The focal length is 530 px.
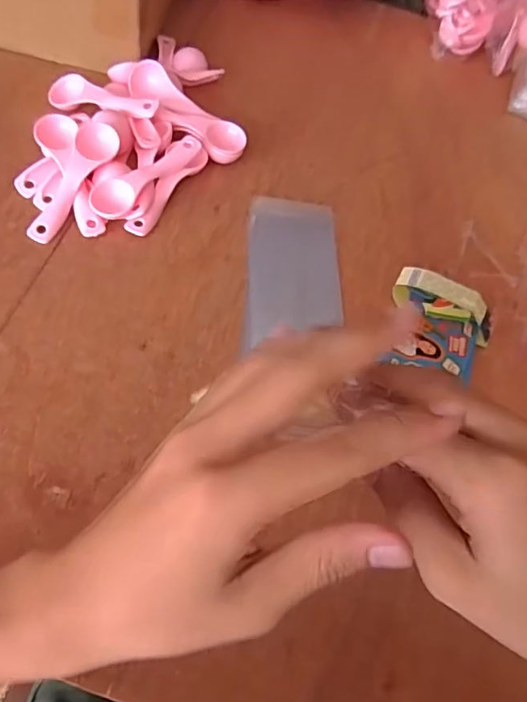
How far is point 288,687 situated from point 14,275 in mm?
335

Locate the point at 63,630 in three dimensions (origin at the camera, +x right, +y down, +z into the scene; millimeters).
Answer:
(-69, 97, 166)

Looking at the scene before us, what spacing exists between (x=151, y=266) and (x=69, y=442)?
0.161 meters

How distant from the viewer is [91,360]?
14.39 inches

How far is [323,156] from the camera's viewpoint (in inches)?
21.20

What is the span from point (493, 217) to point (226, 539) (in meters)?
0.476

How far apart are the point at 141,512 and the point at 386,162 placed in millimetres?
475

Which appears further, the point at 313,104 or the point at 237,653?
the point at 313,104

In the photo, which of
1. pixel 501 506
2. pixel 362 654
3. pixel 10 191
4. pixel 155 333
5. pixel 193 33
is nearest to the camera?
pixel 501 506

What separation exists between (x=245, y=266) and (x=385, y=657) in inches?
11.64

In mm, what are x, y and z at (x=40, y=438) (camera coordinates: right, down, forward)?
(-146, 57, 325)

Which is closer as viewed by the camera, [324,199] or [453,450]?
[453,450]

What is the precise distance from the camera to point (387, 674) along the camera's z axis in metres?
0.290

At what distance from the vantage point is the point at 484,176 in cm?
57.2

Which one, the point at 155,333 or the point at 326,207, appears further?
the point at 326,207

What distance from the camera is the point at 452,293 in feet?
1.410

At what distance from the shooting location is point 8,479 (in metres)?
0.305

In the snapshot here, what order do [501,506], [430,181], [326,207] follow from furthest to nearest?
[430,181], [326,207], [501,506]

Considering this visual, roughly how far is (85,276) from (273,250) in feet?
0.501

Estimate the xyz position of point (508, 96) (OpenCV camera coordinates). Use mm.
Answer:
(262, -271, 656)

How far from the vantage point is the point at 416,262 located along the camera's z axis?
49.0 cm

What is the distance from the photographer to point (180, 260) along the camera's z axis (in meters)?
0.433

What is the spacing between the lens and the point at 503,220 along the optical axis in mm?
537
